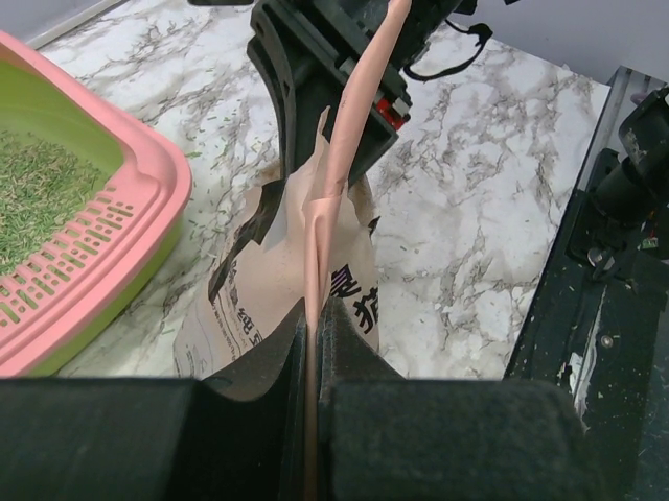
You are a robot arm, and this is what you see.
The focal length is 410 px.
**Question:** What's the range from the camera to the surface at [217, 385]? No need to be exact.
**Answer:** About 7 centimetres

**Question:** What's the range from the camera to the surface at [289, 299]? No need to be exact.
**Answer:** About 16 centimetres

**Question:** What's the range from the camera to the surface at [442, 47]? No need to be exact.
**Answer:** About 64 centimetres

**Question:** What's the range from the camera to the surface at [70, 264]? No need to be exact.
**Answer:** About 30 centimetres

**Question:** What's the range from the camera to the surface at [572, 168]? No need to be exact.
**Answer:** About 53 centimetres

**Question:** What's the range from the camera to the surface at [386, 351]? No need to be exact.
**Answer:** About 39 centimetres

